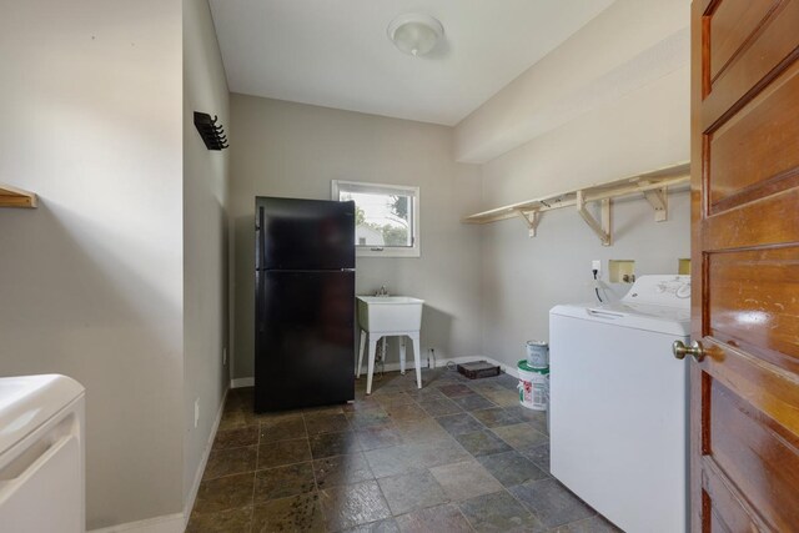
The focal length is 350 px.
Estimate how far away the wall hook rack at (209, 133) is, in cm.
185.1
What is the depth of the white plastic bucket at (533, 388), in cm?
262.7
